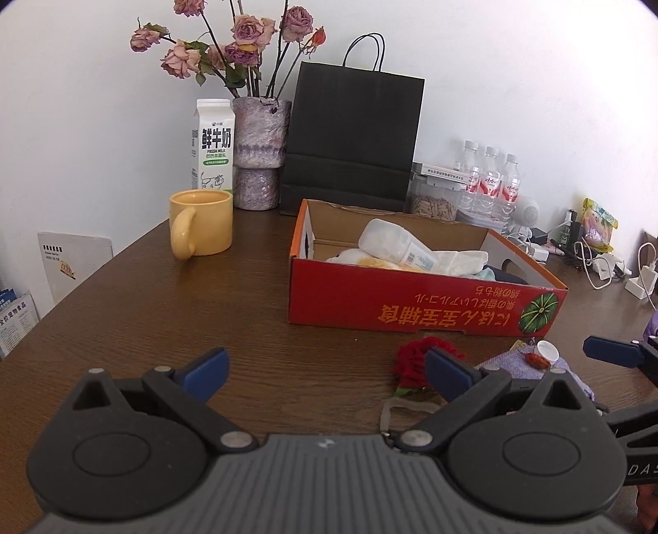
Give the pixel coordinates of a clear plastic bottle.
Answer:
[396,243]

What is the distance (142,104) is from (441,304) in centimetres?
83.1

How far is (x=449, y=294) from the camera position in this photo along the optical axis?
279 mm

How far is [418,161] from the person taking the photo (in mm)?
680

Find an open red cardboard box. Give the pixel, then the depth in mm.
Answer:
[420, 306], 285 mm

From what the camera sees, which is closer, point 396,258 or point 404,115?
point 396,258

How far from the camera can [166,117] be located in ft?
2.07

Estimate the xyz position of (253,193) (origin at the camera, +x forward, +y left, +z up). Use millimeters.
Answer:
(618, 154, 169)

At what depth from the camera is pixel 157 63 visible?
562 millimetres

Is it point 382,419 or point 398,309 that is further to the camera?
point 398,309

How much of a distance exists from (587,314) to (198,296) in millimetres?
606

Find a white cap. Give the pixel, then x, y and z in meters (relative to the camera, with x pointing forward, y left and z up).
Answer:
(546, 350), at (0.254, -0.229, -0.079)

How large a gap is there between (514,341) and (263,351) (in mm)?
278

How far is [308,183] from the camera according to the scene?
605 mm

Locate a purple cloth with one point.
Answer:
[514, 366]

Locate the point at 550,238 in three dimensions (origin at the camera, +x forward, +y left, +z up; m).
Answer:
(0.733, -0.665, 0.107)

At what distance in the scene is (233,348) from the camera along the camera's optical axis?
0.25 metres

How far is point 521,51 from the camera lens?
52.3 cm

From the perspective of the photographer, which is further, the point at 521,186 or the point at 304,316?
the point at 521,186

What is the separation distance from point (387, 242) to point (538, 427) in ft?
0.95

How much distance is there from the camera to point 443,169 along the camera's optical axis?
52.2cm

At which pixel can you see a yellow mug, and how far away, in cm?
(201, 223), 38.3 cm
